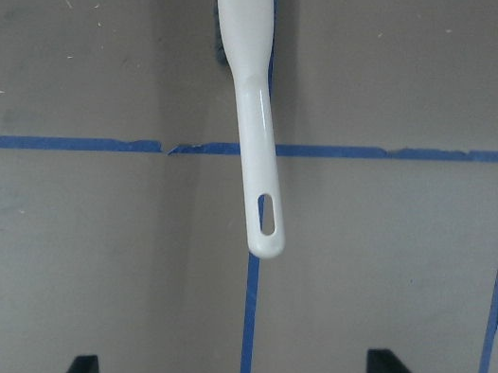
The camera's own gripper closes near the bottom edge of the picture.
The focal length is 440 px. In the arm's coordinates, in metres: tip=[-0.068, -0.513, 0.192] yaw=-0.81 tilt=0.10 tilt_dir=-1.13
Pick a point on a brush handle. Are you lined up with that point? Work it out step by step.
Brush handle: pixel (246, 12)
Going straight down, the gripper lands at: (189, 240)
Gap right in the image ≈ 0.036 m
Gap up in the image ≈ 0.163 m
Image right, in the arm's axes = (cos(yaw), sin(yaw)) = (cos(-0.81), sin(-0.81)) = (0.689, -0.724)
Image up, in the arm's axes = (-sin(yaw), cos(yaw)) = (0.724, 0.689)
Move = gap right × image right + gap up × image up = 0.036 × (0.689, -0.724) + 0.163 × (0.724, 0.689) = (0.143, 0.086) m
Goal = tip + move = (-0.068, -0.513) + (0.143, 0.086) = (0.075, -0.427) m
Length of the move = √(0.143² + 0.086²) = 0.167 m
Lined up (within 0.02 m)? 0.167 ≥ 0.02, so no
